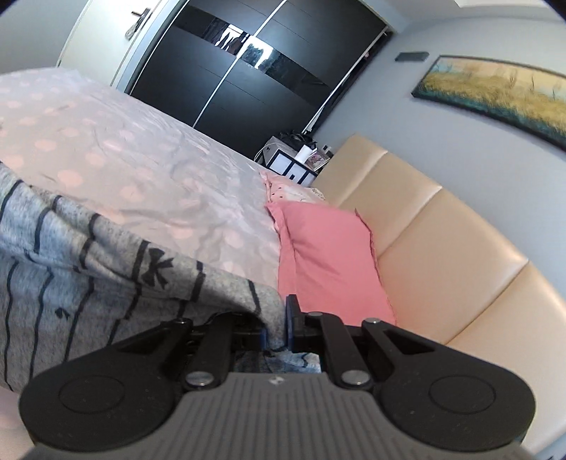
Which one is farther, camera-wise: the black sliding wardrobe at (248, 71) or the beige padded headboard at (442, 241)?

It would be the black sliding wardrobe.

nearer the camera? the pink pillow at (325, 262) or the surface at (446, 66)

The pink pillow at (325, 262) is closer to the camera.

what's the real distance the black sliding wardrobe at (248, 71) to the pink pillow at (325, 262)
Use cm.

About 204.8 centimeters.

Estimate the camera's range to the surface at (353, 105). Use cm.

The depth is 200.7 centimeters.

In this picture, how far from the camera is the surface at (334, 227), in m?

About 0.945 meters.

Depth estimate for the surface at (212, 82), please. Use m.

About 2.043 meters.

